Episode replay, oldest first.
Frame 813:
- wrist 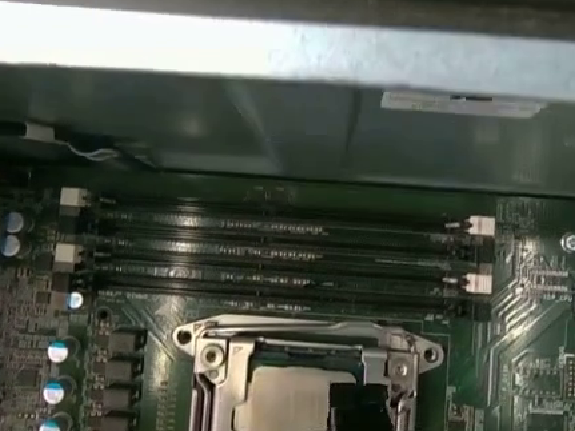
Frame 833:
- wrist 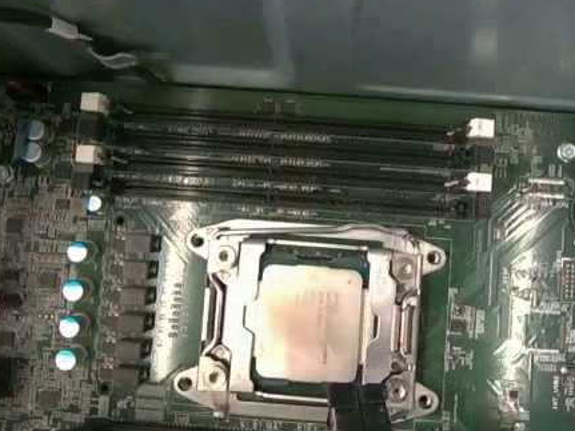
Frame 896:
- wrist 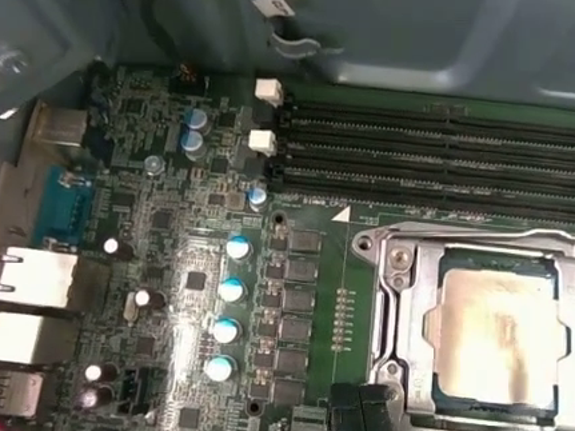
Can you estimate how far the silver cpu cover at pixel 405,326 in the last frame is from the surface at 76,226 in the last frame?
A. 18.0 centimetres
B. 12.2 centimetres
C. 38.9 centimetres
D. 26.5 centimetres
B
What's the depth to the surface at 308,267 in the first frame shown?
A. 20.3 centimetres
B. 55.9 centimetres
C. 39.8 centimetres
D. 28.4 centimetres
A
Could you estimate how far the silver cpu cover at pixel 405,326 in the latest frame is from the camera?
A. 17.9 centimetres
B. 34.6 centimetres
A
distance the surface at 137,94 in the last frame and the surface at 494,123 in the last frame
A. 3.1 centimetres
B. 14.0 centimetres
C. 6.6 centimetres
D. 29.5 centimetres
B
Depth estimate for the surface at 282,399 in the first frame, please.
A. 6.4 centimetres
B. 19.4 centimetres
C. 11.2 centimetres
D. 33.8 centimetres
B
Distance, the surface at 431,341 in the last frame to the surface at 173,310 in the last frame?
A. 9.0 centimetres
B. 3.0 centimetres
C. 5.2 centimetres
A
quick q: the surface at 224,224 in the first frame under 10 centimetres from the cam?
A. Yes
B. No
B
